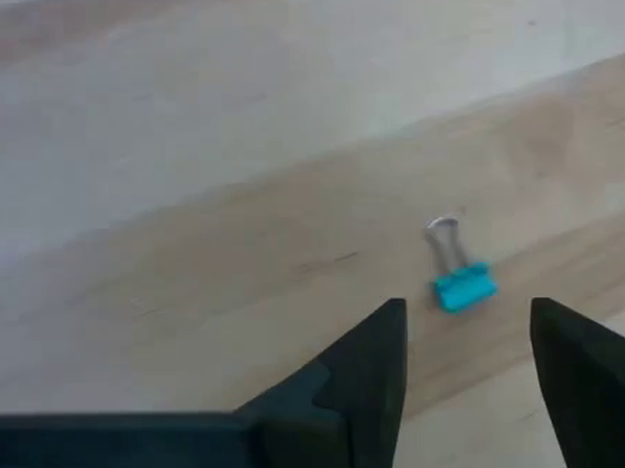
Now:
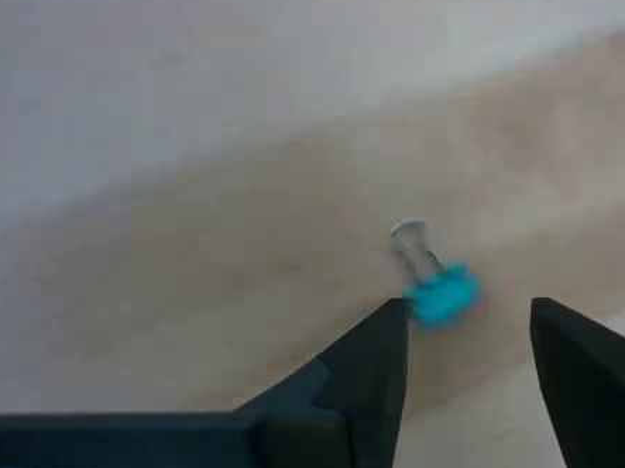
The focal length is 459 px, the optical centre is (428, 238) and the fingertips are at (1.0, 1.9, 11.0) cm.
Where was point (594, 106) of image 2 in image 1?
[608, 121]
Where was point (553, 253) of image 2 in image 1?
[569, 250]
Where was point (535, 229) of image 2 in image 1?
[553, 228]
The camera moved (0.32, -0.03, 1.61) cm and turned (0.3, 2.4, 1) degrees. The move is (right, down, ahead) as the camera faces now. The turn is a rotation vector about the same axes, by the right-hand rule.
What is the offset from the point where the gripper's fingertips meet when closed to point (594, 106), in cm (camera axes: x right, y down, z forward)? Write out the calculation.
Same point in image 1: (608, 121)
Lens distortion: small
With the camera's turn undone = (608, 121) rotated by (-0.3, -2.4, -1) degrees = (584, 122)
Shift in y = 122 - 106 = 16 px
Pixels from centre = 122 - 238 = -116 px
Depth = (focal length * move down - pixels from centre * move ahead) / shift = (459 * (-0.03) - (-116) * 1.61) / 16 = (-13.77 - (-186.76)) / 16 = 172.99 / 16 = 10.8 cm
Right of the camera = (x - centre x) * depth / focal length = (594 - 428) * 10.8 / 459 = 3.9 cm
Down from the camera = (y - centre y) * depth / focal length = (106 - 238) * 10.8 / 459 = -3.1 cm
From the fingertips = (right, down, depth) - fingertips = (3.9, -3.1, 10.8) - (1.0, 1.9, 11.0) = (2.9, -5.0, -0.2) cm
Between the fingers? no
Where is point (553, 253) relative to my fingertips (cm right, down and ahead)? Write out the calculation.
Same point in image 1: (569, 250)
Lens distortion: small
With the camera's turn undone = (569, 250) rotated by (-0.3, -2.4, -1) degrees = (548, 250)
Shift in x = 548 - 553 = -5 px, too small to triangulate
Depth ≈ 12.0 cm
Right of the camera = (x - centre x) * depth / focal length = (553 - 428) * 12.0 / 459 = 3.3 cm
Down from the camera = (y - centre y) * depth / focal length = (253 - 238) * 12.0 / 459 = 0.4 cm
From the fingertips = (right, down, depth) - fingertips = (3.3, 0.4, 12.0) - (1.0, 1.9, 11.0) = (2.3, -1.5, 1.0) cm
Between the fingers? no
